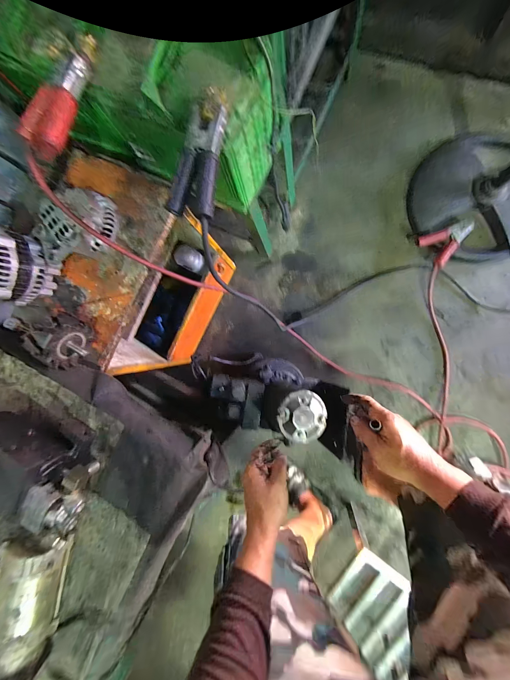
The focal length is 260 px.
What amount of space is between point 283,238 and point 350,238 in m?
0.238

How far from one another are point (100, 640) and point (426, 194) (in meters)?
1.357

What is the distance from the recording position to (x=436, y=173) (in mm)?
825

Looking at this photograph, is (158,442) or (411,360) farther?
(411,360)

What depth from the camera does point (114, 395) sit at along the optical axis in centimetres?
50.0

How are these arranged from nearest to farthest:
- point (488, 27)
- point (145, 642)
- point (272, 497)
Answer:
1. point (272, 497)
2. point (488, 27)
3. point (145, 642)

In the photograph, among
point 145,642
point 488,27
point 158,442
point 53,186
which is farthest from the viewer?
point 145,642

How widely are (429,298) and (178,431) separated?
861mm

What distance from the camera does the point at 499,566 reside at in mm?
270

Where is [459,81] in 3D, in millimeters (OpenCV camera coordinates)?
(696, -880, 883)

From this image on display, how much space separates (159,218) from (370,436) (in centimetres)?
56.3

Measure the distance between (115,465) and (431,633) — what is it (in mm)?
542

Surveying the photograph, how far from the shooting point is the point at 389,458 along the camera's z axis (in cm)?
35.2

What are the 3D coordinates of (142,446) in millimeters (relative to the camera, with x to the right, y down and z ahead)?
(-198, 187, 456)

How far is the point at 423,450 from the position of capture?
34.6 centimetres

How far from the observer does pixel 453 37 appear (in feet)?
2.700

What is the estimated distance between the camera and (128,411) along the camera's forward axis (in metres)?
0.492

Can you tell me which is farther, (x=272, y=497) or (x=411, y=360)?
(x=411, y=360)

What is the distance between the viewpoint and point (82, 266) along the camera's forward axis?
1.895ft

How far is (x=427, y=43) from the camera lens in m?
0.868

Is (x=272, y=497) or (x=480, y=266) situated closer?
(x=272, y=497)

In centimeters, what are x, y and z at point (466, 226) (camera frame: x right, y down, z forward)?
(65.3, -35.0, 80.1)

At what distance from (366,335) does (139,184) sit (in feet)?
2.578
